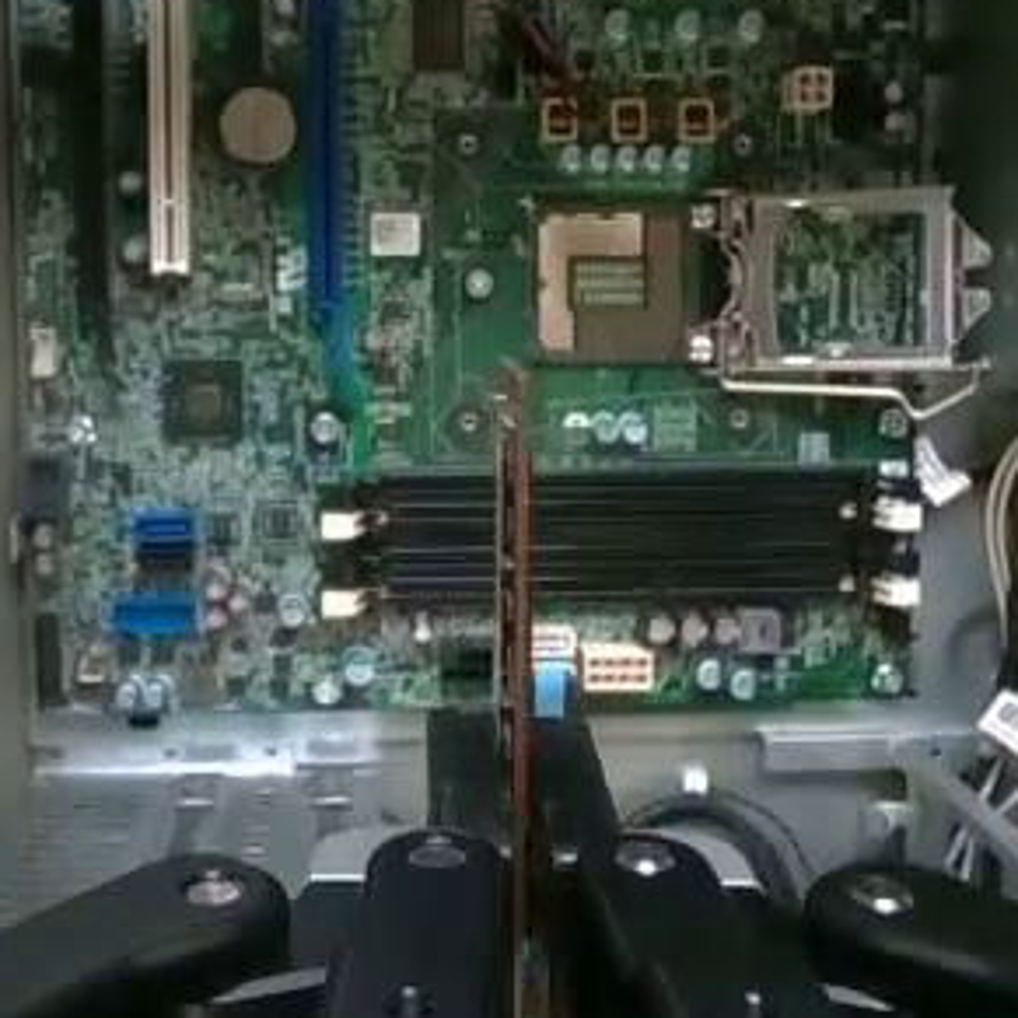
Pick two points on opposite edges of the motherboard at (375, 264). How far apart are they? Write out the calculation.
Actual size ≈ 24.4 cm
Edges: (21, 266), (930, 261)
Size in pixels = √((930 - 21)² + (266 - 261)²) = 909 px
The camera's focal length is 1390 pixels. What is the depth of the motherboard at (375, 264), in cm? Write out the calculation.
Distance = focal length · actual size / size in pixels = 1390 · 24.4 / 909 = 37.3 cm
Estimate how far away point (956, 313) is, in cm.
35.7
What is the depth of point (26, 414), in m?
0.375
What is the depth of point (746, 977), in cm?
9.5
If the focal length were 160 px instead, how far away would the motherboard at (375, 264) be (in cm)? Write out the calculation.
Distance = focal length · actual size / size in pixels = 160 · 24.4 / 909 = 4.3 cm
